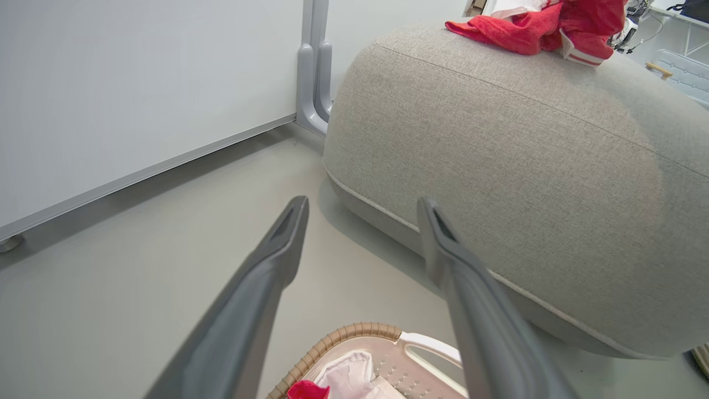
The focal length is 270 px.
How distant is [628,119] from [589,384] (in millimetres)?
391

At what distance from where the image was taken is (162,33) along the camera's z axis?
0.356m

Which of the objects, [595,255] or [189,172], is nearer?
[595,255]

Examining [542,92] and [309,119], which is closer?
[542,92]

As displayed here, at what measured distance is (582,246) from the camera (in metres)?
0.284

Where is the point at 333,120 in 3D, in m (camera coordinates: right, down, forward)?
(-0.034, -0.109, 0.417)

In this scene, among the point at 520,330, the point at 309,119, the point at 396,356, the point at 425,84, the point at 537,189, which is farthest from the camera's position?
the point at 309,119

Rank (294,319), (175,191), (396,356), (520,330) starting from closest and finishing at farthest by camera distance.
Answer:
1. (520,330)
2. (396,356)
3. (294,319)
4. (175,191)

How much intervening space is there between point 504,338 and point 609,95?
35.1 cm

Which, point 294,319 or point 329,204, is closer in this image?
point 294,319

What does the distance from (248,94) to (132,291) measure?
383mm

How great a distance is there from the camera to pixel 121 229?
1.396 ft

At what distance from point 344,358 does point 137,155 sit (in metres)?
0.424

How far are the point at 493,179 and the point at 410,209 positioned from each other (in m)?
0.118

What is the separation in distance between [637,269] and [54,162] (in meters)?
0.690

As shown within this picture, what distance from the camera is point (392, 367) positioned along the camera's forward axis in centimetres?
27.0

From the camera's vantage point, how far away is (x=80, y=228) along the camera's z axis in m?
0.410

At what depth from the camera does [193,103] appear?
0.444 m

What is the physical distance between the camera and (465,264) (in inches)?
3.14

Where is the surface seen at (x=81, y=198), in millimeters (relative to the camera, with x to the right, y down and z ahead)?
(-397, 11, 372)

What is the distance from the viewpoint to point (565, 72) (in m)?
0.301

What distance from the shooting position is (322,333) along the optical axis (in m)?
0.372

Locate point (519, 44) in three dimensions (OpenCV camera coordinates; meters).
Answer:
(0.191, -0.170, 0.308)
